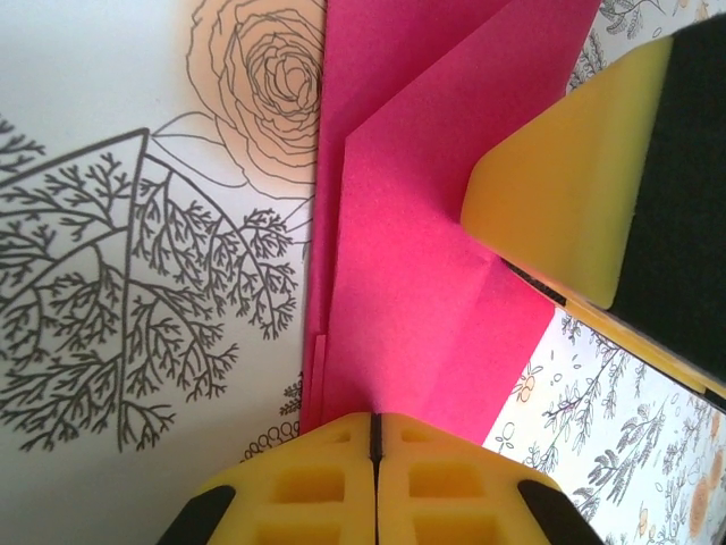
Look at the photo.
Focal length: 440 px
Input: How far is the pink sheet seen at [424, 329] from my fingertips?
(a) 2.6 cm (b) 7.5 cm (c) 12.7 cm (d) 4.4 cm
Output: a
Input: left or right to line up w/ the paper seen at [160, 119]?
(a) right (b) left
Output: b
